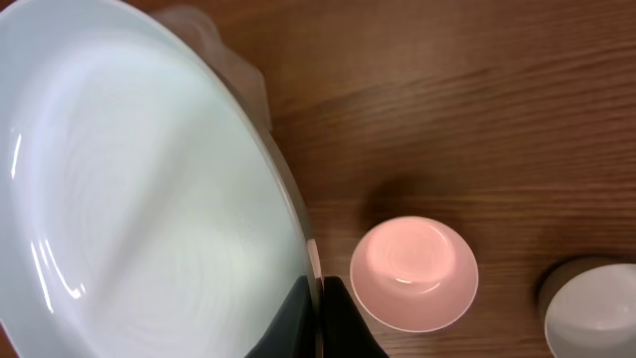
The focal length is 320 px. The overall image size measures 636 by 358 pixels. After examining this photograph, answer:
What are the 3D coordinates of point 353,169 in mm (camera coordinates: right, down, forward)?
(42, -9, 359)

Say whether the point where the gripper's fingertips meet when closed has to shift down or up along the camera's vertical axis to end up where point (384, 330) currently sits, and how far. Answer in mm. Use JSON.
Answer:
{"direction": "down", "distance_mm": 145}

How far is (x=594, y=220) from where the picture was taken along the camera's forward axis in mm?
311

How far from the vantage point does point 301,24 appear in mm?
349

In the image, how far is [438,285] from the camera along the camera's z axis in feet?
1.155

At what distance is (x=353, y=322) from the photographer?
65 millimetres

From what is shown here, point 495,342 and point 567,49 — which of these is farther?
point 495,342

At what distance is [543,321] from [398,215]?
0.168m

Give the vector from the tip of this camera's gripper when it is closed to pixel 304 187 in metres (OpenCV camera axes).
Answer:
(-0.012, -0.023, 0.281)

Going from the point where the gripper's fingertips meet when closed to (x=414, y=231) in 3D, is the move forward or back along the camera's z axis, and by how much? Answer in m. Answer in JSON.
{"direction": "forward", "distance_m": 0.257}

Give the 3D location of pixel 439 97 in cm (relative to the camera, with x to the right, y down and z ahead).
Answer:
(12.7, -8.1, 32.8)

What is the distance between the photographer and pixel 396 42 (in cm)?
33.0

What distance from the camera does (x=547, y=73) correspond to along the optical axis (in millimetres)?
302

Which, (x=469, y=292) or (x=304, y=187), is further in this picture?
(x=304, y=187)

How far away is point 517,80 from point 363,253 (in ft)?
0.754

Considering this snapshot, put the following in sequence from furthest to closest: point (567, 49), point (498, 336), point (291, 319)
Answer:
1. point (498, 336)
2. point (567, 49)
3. point (291, 319)

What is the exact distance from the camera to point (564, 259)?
322 mm

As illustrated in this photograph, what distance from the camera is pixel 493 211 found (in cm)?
33.1

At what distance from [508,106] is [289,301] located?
1.063ft

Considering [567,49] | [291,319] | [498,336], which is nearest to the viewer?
[291,319]

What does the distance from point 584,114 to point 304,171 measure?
11.04 inches

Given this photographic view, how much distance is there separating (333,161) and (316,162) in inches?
0.77

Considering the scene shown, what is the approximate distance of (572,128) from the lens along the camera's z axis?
304 mm

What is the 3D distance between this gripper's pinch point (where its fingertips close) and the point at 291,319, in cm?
2.9

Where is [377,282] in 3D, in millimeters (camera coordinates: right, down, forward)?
(70, 119, 364)

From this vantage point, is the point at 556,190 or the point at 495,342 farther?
the point at 495,342

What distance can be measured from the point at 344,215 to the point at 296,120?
12.0 centimetres
